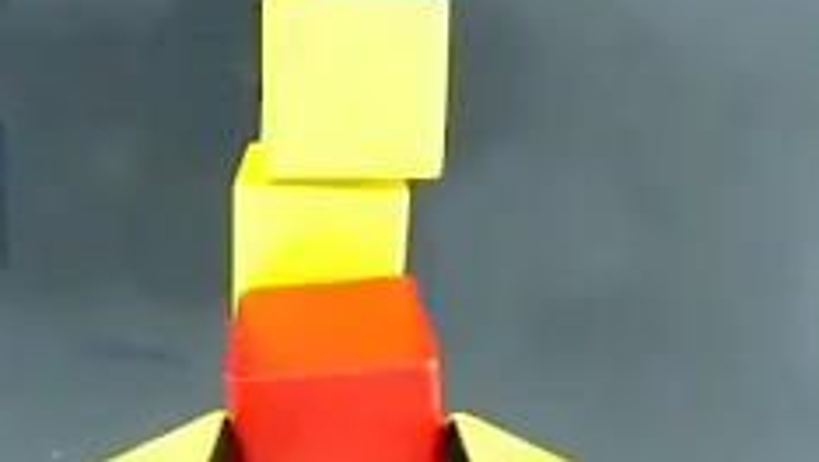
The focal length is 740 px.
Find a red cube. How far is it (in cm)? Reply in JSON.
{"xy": [330, 365], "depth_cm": 10.1}
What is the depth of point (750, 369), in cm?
24.1
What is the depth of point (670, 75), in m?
0.212
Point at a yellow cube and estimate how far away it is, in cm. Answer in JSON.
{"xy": [355, 57], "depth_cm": 11.8}
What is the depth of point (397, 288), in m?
0.122
